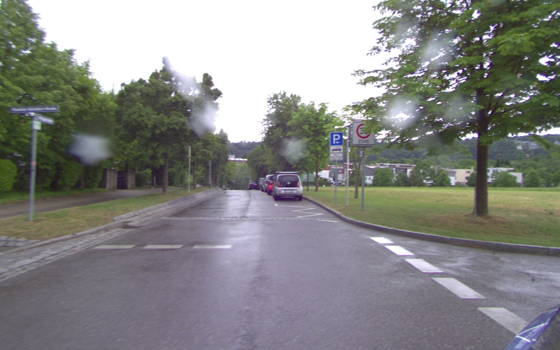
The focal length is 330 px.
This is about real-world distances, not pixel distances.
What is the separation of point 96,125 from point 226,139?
19.1 metres

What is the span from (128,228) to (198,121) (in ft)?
27.3

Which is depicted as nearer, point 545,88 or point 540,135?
point 545,88

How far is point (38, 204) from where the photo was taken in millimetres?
12575

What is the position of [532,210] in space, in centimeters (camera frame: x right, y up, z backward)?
(784, -106, -1093)

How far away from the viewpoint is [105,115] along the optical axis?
56.3 feet

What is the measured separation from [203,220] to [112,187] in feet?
52.9

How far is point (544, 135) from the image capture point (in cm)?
930

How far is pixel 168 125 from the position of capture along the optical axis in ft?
47.1

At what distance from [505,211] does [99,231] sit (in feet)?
38.1

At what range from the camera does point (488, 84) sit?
25.1ft

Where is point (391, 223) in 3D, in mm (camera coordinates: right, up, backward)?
(2952, -1251, -9110)

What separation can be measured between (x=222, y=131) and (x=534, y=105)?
98.7 feet

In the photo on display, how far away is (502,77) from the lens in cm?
731

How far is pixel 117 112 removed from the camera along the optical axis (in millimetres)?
15538

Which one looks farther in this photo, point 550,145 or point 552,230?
point 550,145

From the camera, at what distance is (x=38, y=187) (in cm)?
1590

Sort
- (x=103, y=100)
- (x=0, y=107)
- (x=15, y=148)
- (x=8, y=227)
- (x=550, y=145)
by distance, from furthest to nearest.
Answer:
1. (x=103, y=100)
2. (x=15, y=148)
3. (x=0, y=107)
4. (x=550, y=145)
5. (x=8, y=227)

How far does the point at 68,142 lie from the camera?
51.0 feet

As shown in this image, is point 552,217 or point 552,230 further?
point 552,217

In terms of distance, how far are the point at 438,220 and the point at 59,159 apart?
53.7 ft

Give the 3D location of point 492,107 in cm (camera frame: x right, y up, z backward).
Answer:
(649, 198, -1062)

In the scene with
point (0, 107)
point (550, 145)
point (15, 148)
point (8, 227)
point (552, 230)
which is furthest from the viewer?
point (15, 148)
